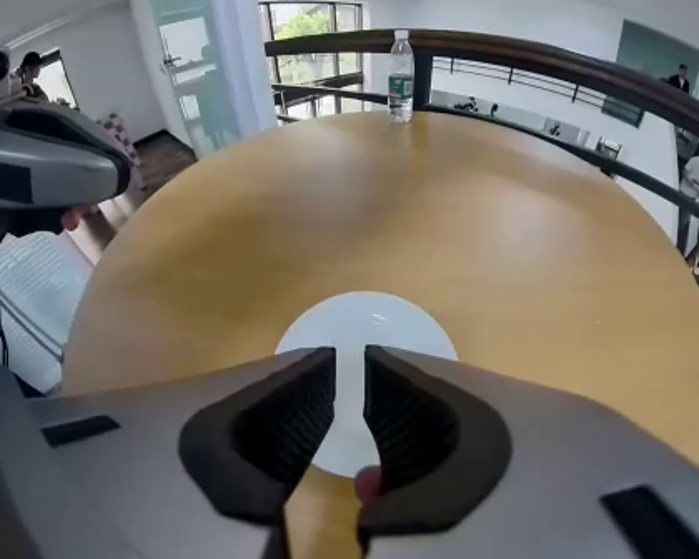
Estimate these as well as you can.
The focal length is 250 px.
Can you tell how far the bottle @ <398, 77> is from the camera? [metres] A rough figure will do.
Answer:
0.46 metres, roughly.
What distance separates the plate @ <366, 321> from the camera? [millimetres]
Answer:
About 238 millimetres.
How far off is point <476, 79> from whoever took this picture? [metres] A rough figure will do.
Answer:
Around 3.91 metres.
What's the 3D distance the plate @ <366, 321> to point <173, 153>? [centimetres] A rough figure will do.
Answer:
I get 280 centimetres.
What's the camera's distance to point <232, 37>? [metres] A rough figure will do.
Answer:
Approximately 0.65 metres.
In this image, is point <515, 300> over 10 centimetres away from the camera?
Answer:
Yes.
